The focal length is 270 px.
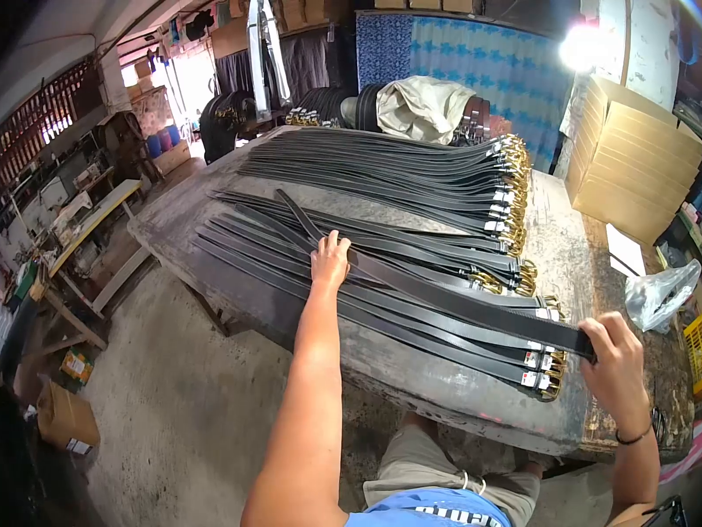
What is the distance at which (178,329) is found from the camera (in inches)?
58.51

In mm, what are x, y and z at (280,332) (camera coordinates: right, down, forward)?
(-168, 162, 609)

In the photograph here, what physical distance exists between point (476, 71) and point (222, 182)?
2.212 meters

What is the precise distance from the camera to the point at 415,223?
0.842 m

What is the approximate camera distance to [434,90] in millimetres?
1147

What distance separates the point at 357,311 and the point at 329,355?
0.740ft

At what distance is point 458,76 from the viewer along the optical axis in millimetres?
1720

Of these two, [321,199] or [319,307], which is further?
[321,199]

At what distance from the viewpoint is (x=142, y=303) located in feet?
5.157

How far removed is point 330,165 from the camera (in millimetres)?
1072

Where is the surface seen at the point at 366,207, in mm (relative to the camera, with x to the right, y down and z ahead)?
(51, -193, 920)

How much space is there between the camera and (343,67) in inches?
89.68

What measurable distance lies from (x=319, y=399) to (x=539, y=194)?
116.6 centimetres

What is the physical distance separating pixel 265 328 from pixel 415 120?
4.107ft

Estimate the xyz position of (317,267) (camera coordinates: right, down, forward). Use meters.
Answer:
(-0.070, 0.009, 0.572)

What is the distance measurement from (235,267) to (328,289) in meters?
0.364

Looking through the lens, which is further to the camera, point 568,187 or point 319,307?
point 568,187

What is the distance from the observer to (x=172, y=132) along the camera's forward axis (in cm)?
337.9

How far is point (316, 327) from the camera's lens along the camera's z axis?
0.417m

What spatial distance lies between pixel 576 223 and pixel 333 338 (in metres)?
1.054
